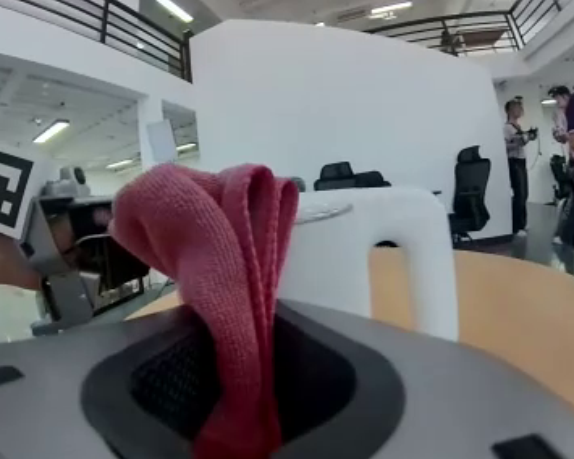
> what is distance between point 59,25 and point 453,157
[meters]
4.651 meters.
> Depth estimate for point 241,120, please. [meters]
3.045 meters.
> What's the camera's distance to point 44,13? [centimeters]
110.3 centimeters.
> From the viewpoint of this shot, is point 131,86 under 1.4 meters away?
No.
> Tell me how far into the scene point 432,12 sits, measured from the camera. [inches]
208.9 inches.
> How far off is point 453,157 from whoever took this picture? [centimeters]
254.9 centimeters.
